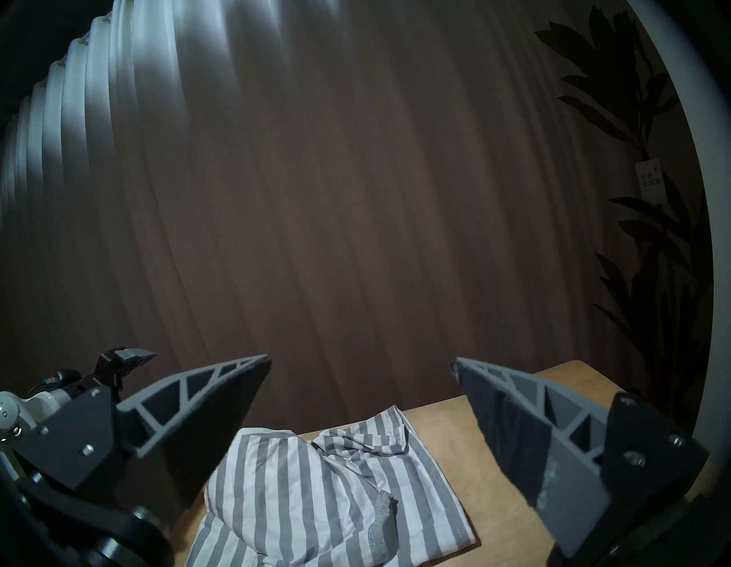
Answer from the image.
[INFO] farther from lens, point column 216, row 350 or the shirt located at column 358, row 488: point column 216, row 350
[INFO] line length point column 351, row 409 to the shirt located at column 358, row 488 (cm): 78
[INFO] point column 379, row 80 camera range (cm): 86
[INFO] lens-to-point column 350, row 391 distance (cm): 107
